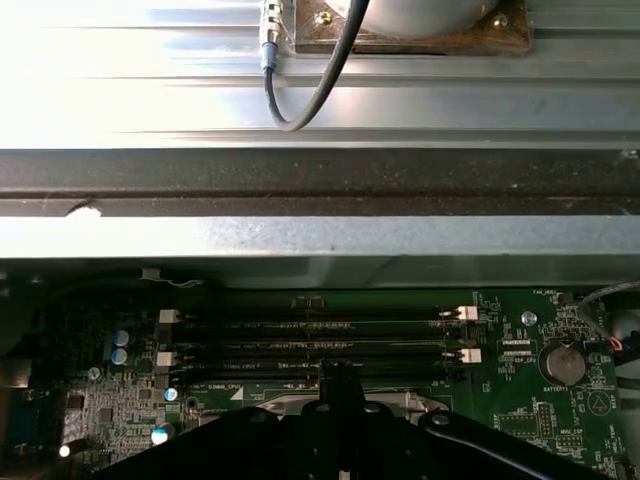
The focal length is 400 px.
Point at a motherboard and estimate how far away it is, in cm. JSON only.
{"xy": [510, 359], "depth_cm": 21.0}
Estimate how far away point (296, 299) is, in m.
0.214
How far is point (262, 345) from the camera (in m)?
0.208
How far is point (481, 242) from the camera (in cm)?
6.7
